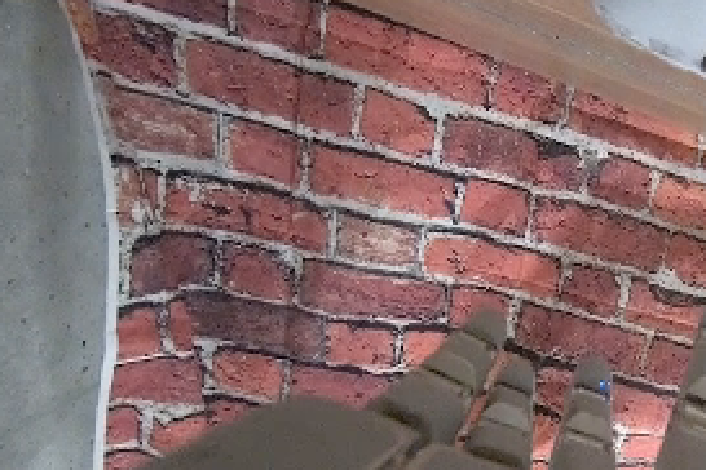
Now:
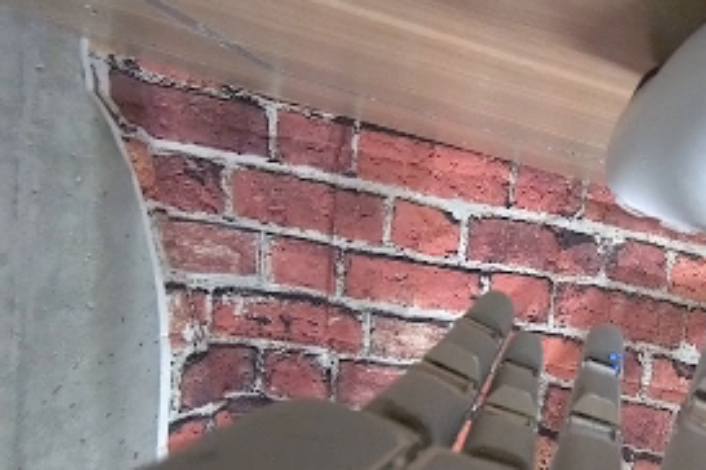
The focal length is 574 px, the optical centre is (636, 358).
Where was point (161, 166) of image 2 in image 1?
[106, 26]
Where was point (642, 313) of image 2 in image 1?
[622, 234]
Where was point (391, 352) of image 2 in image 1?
[359, 254]
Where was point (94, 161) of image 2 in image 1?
[26, 9]
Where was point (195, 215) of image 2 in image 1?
[145, 87]
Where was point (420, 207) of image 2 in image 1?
[392, 100]
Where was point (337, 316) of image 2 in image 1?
[301, 211]
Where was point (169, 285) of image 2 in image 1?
[115, 157]
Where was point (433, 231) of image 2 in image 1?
[405, 127]
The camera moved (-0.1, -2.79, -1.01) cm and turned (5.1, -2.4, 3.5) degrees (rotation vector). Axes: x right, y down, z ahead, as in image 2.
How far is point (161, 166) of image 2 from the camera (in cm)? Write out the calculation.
In image 1: (106, 26)
Lens distortion: small, but non-square pixels can throw off triangulation
Depth ~ 66.9 cm
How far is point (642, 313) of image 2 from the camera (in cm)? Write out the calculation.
In image 1: (622, 234)
Lens distortion: small, but non-square pixels can throw off triangulation
Depth ~ 80.9 cm
